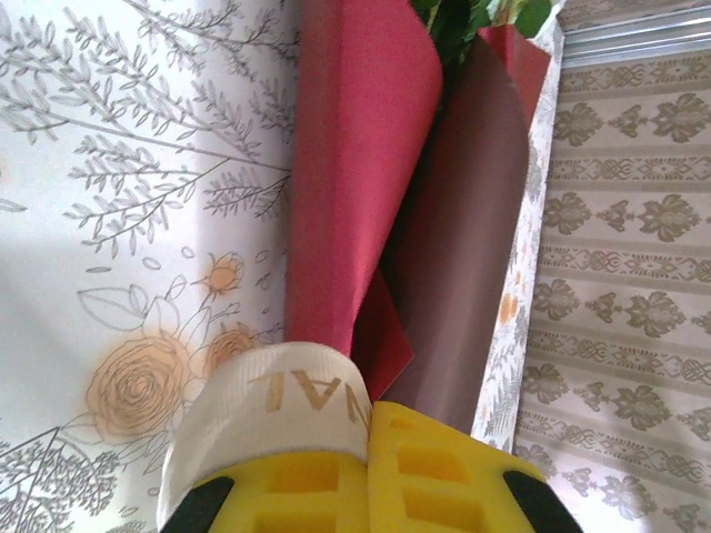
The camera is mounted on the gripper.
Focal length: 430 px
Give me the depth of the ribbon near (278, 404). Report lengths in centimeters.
Around 7.5 centimeters

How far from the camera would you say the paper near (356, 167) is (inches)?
Around 6.3 inches

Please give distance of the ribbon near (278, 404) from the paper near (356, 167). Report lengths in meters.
Around 0.105 meters

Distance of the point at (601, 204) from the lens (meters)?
Around 0.667 meters

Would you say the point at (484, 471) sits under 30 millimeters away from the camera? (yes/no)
No

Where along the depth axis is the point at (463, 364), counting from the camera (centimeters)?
Around 20.1 centimeters

